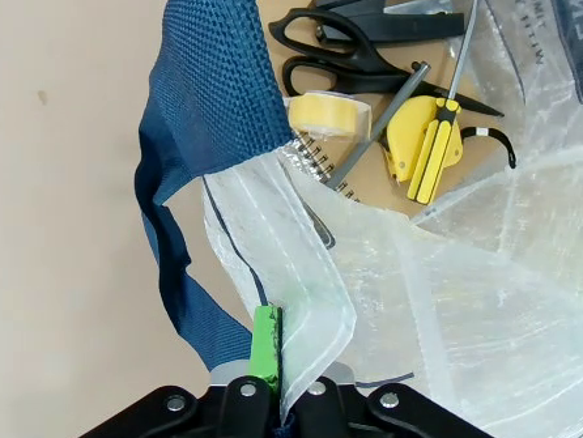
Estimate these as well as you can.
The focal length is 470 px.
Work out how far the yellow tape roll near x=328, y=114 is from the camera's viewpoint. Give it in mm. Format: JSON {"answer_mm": 351}
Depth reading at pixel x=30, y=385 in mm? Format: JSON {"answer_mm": 374}
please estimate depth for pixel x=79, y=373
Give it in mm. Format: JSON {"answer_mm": 378}
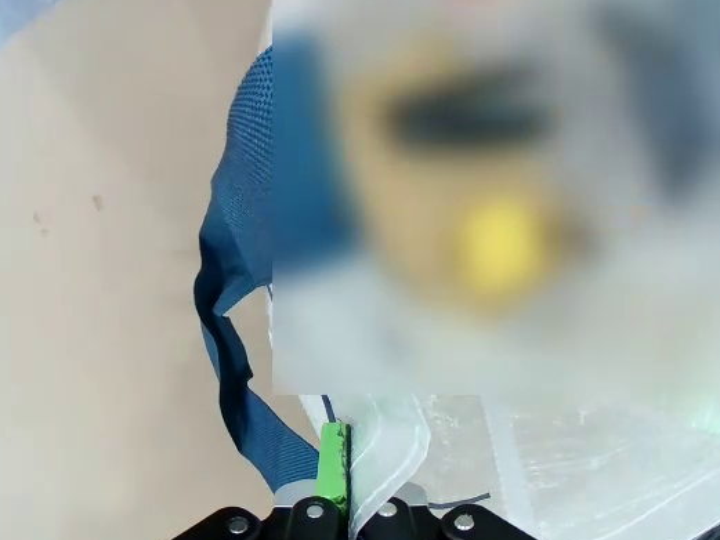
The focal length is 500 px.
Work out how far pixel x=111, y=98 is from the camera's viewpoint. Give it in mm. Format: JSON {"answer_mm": 352}
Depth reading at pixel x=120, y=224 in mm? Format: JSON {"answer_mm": 356}
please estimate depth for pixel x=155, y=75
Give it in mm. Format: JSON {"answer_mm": 356}
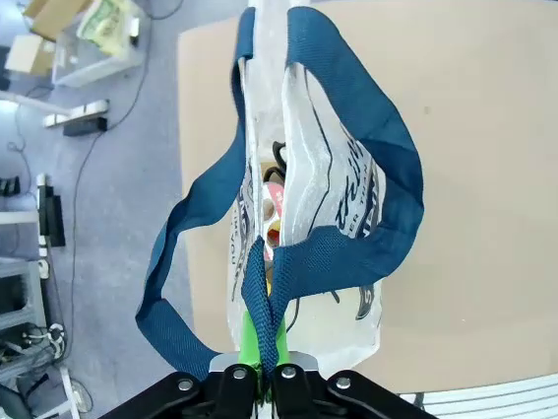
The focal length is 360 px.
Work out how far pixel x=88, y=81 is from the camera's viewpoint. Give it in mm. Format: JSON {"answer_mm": 1533}
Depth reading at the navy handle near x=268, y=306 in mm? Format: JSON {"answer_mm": 126}
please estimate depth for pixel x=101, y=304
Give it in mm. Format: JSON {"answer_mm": 1576}
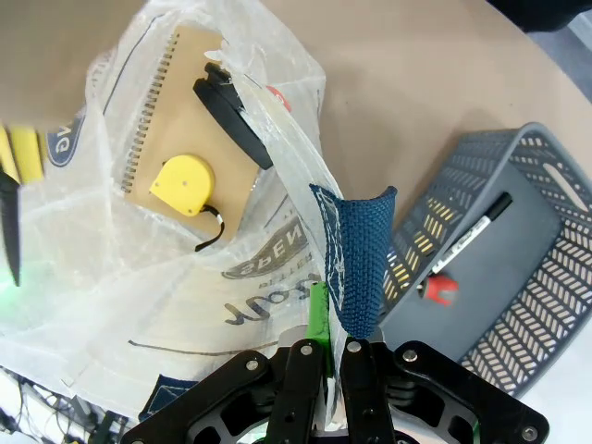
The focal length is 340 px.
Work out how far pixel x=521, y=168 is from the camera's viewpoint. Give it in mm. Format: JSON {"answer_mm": 321}
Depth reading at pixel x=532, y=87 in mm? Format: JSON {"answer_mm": 316}
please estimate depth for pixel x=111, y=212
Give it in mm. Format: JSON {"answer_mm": 342}
